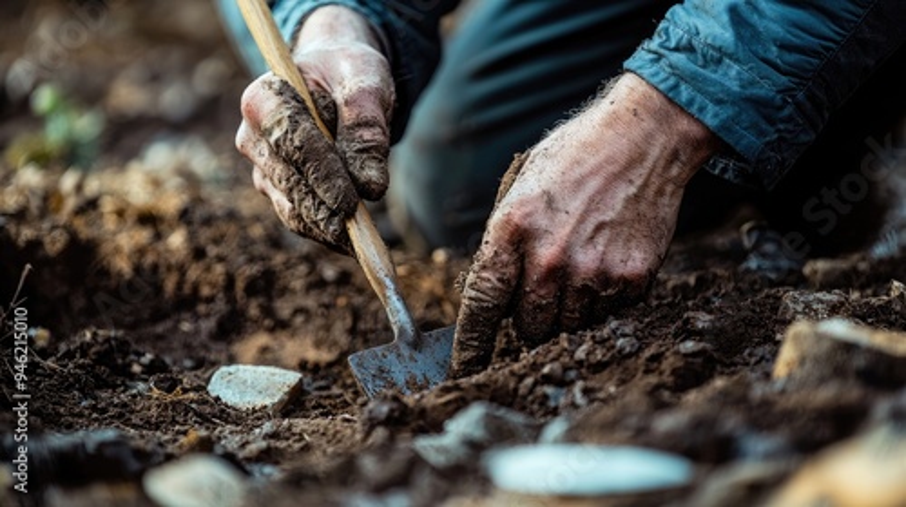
In this image, the depth of the pebble at (x=586, y=469) is roughly 27.1 in.
In this image, the depth of the surface at (x=502, y=239) is roughly 37.2 in.
In this image, the depth of the surface at (x=548, y=395) is roughly 32.8 in.
In this image, the depth of the surface at (x=865, y=312) is roughly 36.5 in.
